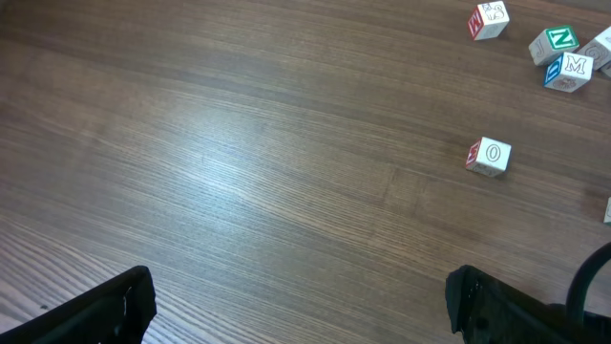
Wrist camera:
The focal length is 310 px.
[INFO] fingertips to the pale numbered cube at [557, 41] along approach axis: 31 centimeters.
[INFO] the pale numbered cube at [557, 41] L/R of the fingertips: Right.
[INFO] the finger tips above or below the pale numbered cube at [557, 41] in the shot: Below.
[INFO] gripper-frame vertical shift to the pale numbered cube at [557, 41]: 5 centimeters up.
